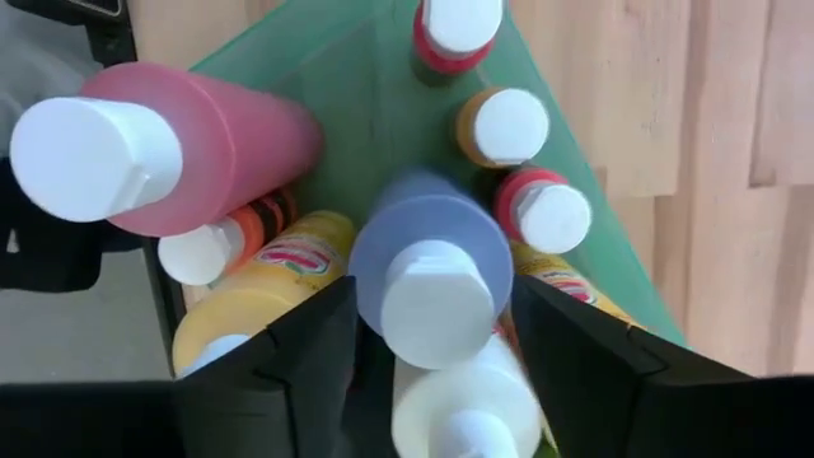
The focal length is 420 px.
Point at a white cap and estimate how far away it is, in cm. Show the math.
Location: (97, 159)
Opposite edges: (89, 220), (101, 101)
Apparent size = √((101 - 89)² + (220 - 101)²) = 120 px
True size ≈ 2.7 cm
Depth = focal length · true size / apparent size = 420 · 2.7 / 120 = 9.4 cm
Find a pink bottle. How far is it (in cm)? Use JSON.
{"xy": [150, 153], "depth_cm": 9.8}
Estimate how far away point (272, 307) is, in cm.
12.9
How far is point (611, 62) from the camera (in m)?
0.237
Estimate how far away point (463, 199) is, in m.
0.125
